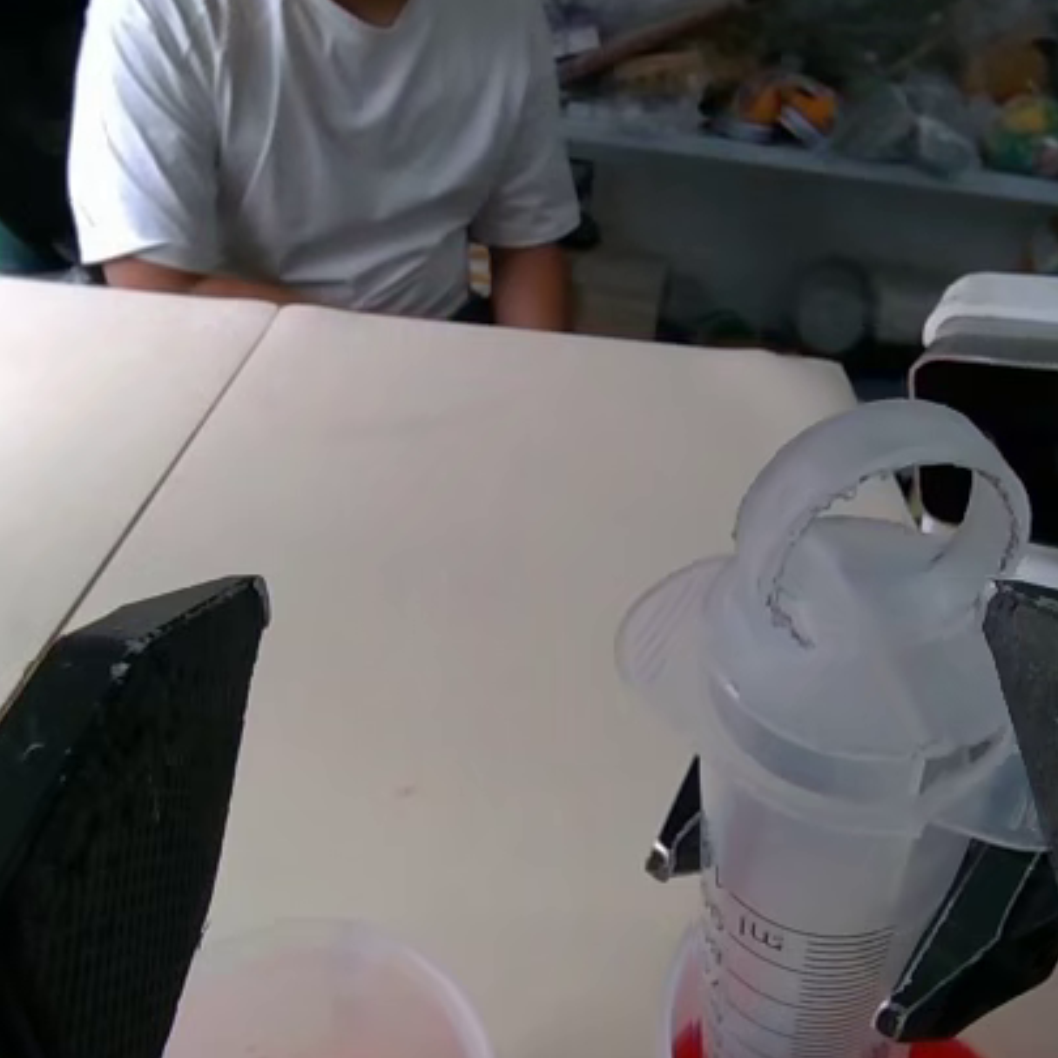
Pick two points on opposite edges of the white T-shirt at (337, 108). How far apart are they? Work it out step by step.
Actual size ~ 46.8 cm
Edge pixels: (74, 88), (561, 125)
Apparent size = sqrt((561 - 74)**2 + (125 - 88)**2) = 488 px
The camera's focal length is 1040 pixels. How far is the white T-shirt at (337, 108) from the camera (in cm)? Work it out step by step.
Depth = focal length * actual size / apparent size = 1040 * 46.8 / 488 = 99.7 cm
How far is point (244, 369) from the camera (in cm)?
61.4
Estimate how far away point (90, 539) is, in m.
0.458
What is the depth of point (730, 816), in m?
0.143
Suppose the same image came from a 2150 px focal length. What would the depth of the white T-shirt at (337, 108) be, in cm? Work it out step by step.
Depth = focal length * actual size / apparent size = 2150 * 46.8 / 488 = 206.2 cm
